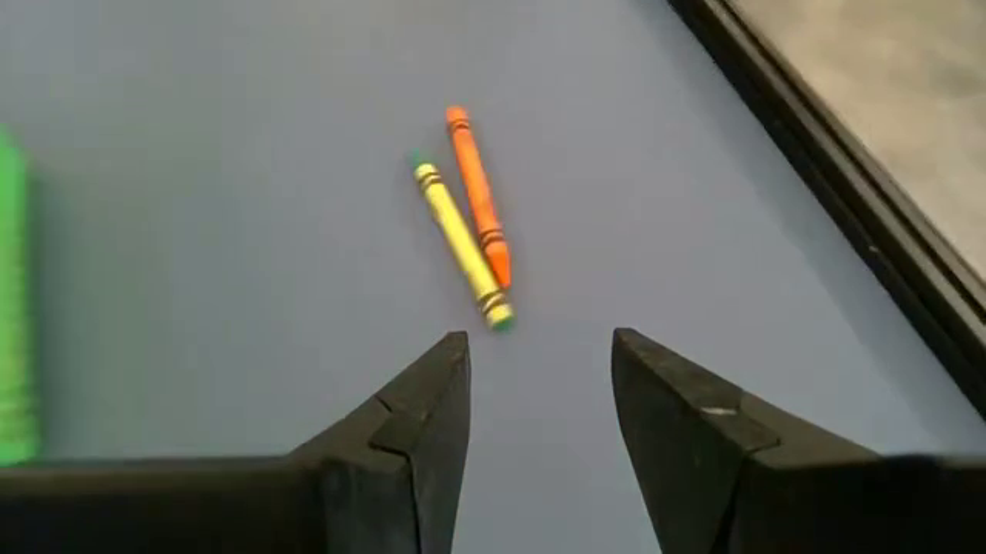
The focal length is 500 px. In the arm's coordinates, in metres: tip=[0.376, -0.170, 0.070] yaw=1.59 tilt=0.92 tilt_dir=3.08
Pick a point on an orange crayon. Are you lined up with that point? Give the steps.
Orange crayon: at (476, 191)
Spot straight below the gripper: (500, 439)
Error right in the picture ≈ -0.010 m
Error up in the picture ≈ 0.097 m
Picture right, in the arm's axes = (cos(yaw), sin(yaw)) = (cos(1.59), sin(1.59)) = (-0.019, 1.000)
Picture up, in the arm's axes = (-sin(yaw), cos(yaw)) = (-1.000, -0.019)
Move = error right × picture right + error up × picture up = -0.010 × (-0.019, 1.000) + 0.097 × (-1.000, -0.019) = (-0.097, -0.012) m
New position = tip + move = (0.376, -0.170) + (-0.097, -0.012) = (0.279, -0.182) m
Length of the move = √((-0.097)² + (-0.012)²) = 0.098 m
Lined up (within 0.02 m)? 0.098 ≥ 0.02, so no
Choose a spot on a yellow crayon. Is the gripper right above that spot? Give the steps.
Yellow crayon: at (459, 243)
Spot straight below the gripper: (500, 439)
Error right in the picture ≈ -0.017 m
Error up in the picture ≈ 0.073 m
Picture right, in the arm's axes = (cos(yaw), sin(yaw)) = (cos(1.59), sin(1.59)) = (-0.019, 1.000)
Picture up, in the arm's axes = (-sin(yaw), cos(yaw)) = (-1.000, -0.019)
Move = error right × picture right + error up × picture up = -0.017 × (-0.019, 1.000) + 0.073 × (-1.000, -0.019) = (-0.073, -0.018) m
New position = tip + move = (0.376, -0.170) + (-0.073, -0.018) = (0.303, -0.188) m
Length of the move = √((-0.073)² + (-0.018)²) = 0.075 m
Lined up (within 0.02 m)? 0.075 ≥ 0.02, so no
